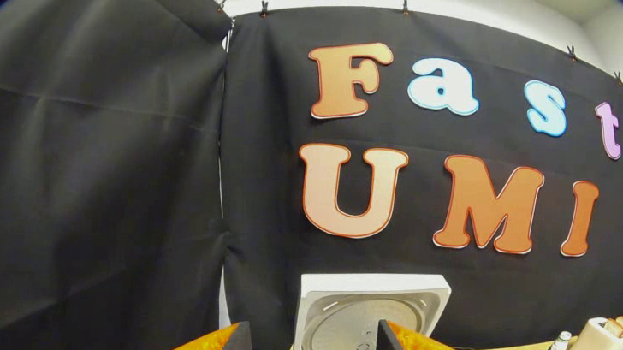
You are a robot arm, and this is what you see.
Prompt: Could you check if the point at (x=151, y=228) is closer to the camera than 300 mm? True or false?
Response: False.

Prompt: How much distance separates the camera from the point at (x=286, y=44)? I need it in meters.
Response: 0.853 m.

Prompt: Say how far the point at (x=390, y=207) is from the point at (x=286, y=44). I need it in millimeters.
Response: 702 mm.

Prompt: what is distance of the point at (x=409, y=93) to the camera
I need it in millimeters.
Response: 762 mm.

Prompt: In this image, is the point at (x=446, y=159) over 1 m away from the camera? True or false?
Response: False.

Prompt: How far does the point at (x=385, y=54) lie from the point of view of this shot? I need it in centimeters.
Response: 78.0 cm.

